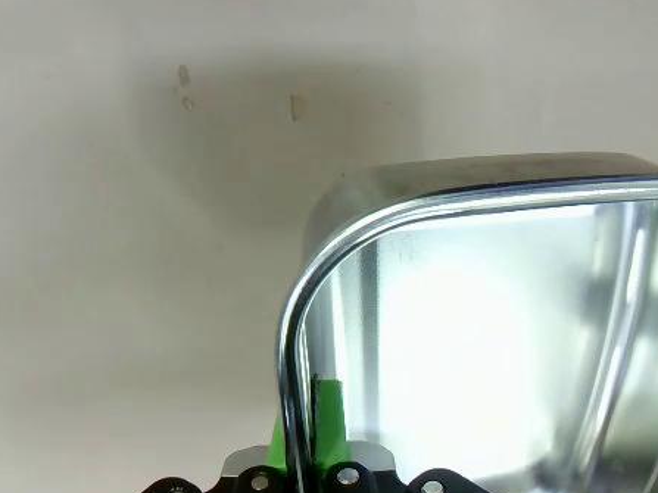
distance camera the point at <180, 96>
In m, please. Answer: 0.254 metres
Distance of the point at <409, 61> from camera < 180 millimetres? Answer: no
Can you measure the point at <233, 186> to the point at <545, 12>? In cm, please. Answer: 20.1 centimetres
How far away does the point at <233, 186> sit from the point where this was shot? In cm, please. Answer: 27.4 centimetres
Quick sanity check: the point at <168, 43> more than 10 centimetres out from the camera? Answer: yes
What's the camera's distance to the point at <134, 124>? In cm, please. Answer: 25.4 centimetres
